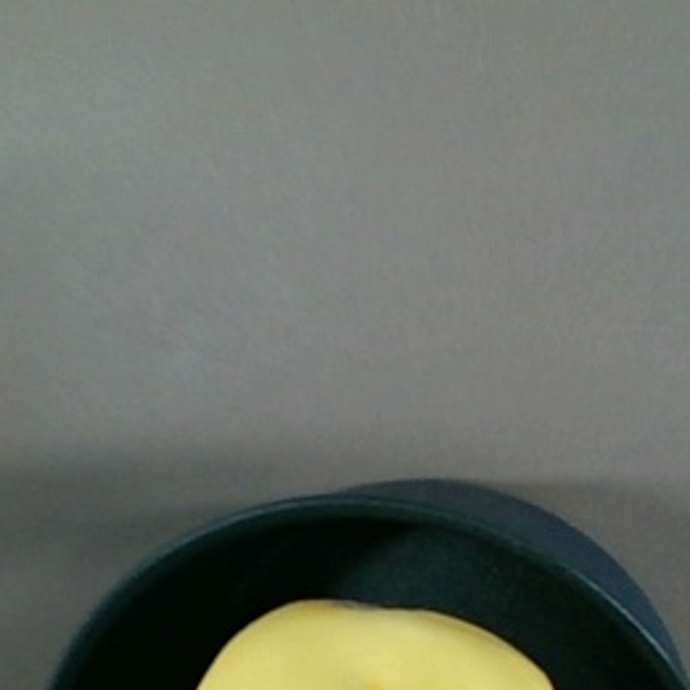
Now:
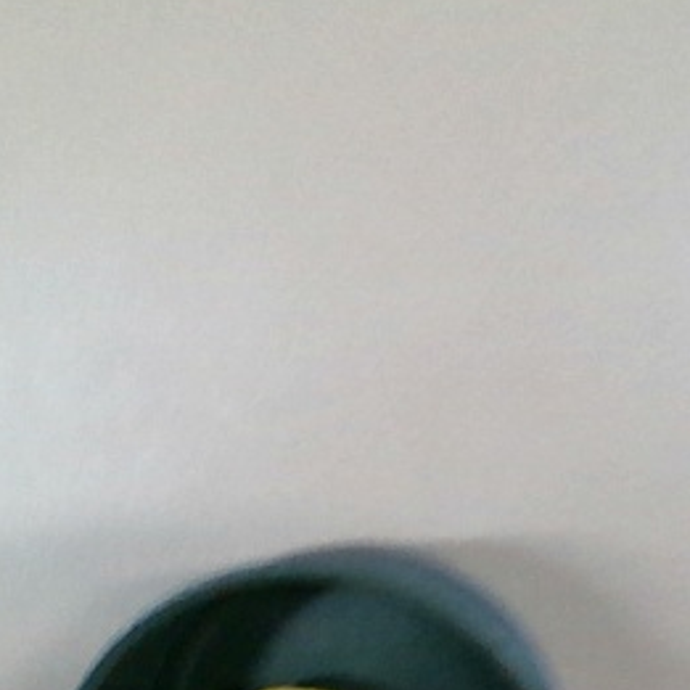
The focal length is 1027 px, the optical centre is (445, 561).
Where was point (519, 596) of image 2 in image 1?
[637, 562]
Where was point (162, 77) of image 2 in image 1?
out of view
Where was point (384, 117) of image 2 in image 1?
out of view
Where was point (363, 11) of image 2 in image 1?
out of view
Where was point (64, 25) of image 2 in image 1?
out of view
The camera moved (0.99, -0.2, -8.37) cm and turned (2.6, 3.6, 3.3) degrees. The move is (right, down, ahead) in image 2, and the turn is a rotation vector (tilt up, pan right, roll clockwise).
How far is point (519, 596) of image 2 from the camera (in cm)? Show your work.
Match in image 1: (637, 562)
Lens distortion: small
Corrected for the turn = (637, 562) rotated by (-2.6, -3.6, -3.3) degrees = (572, 599)
Parallax in x = 572 - 519 = 53 px
Pixels from centre = 572 - 445 = 127 px
Depth = (focal length · move right - pixels from centre · move ahead) / parallax = (1027 · 0.99 - 127 · (-8.37)) / 53 = (1016.73 - (-1062.99)) / 53 = 2079.72 / 53 = 39.2 cm
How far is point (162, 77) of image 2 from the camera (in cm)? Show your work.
Match in image 1: out of view, so can't triangulate
Depth by eye ≈ 37.8 cm
